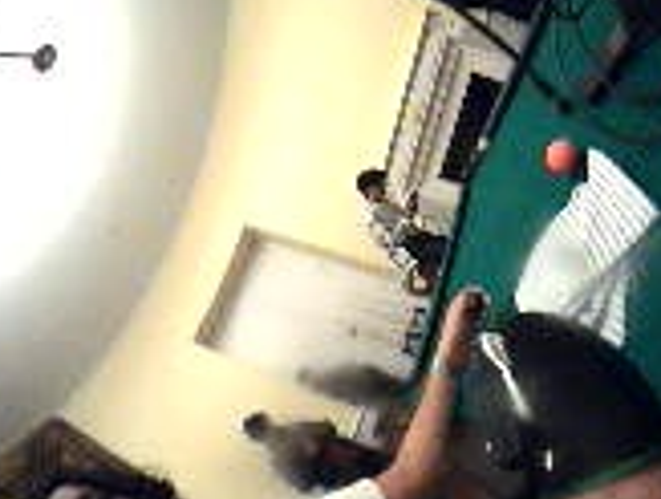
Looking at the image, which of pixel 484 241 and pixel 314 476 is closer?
pixel 484 241

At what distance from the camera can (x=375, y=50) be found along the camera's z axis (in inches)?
133.31

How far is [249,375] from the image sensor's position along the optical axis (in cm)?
318.6

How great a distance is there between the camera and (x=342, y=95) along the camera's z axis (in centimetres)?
362.8

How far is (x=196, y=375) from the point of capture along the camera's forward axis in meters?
3.17

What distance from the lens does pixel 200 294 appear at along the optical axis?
376.4 cm

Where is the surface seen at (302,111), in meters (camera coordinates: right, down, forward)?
(-0.382, -1.721, 3.808)

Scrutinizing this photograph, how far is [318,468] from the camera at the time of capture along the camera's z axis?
6.177ft

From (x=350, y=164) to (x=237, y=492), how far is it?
3.80 m

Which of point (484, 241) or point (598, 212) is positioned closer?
point (598, 212)

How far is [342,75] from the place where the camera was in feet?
11.68

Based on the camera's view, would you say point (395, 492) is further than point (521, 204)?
No

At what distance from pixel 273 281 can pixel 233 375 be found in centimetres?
124.3

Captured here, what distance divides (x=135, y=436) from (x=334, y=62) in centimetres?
475.7

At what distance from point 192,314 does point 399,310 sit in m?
2.48

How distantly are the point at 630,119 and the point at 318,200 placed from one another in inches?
151.66

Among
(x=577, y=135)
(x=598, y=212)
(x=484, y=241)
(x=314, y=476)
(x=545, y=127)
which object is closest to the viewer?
(x=598, y=212)

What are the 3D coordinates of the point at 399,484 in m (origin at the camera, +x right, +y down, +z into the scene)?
(0.120, 0.452, 0.489)

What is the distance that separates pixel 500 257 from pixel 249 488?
305.0 cm

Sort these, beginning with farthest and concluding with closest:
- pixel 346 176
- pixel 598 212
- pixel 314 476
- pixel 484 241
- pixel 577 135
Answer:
pixel 346 176
pixel 314 476
pixel 484 241
pixel 577 135
pixel 598 212

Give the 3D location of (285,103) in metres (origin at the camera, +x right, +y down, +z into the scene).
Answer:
(-0.591, -1.839, 3.821)

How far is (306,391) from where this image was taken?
3087 mm

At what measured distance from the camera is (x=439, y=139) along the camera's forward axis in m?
3.33
